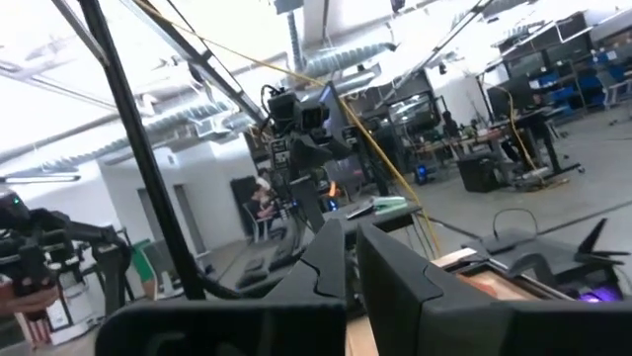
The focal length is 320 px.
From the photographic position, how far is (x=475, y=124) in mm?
5233

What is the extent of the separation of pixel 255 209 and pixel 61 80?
2659mm

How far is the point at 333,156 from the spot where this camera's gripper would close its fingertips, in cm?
47.1

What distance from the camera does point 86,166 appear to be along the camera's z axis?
4.277 m

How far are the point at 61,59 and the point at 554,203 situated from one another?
4.817m

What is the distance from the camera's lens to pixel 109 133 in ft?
13.587

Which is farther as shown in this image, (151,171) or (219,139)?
(219,139)

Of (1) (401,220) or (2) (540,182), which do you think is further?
(2) (540,182)

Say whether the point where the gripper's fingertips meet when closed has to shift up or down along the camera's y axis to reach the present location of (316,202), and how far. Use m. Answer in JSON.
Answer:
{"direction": "down", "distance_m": 0.043}

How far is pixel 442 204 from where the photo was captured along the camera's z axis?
465.3 cm

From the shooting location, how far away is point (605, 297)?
95.6 centimetres

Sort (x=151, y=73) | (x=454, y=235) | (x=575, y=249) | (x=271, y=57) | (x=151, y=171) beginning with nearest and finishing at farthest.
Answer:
(x=151, y=171)
(x=575, y=249)
(x=454, y=235)
(x=151, y=73)
(x=271, y=57)

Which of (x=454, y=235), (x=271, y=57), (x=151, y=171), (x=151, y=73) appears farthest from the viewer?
(x=271, y=57)

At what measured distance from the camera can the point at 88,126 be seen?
3.890m

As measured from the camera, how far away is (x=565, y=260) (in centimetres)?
103.1

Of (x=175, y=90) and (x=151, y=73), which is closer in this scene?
(x=151, y=73)

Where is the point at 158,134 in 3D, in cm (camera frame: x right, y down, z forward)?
(-225.3, -66.3, 463.5)

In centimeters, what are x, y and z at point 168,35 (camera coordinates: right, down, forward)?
(-93.2, -93.5, 204.1)

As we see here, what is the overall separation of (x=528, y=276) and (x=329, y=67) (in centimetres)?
440.3

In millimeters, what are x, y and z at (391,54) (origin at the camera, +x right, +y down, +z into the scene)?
(1213, -1945, 4938)

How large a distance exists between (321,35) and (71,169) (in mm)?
3793

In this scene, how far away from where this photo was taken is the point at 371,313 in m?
0.083

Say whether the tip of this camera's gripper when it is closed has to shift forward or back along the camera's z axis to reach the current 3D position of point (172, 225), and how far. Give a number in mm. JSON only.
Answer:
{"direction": "forward", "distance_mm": 677}

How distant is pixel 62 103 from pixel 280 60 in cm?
252.6

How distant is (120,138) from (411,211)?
434.3cm

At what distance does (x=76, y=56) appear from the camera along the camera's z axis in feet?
8.742

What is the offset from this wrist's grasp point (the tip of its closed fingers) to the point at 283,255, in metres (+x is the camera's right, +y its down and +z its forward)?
(-0.130, 0.286, 1.189)
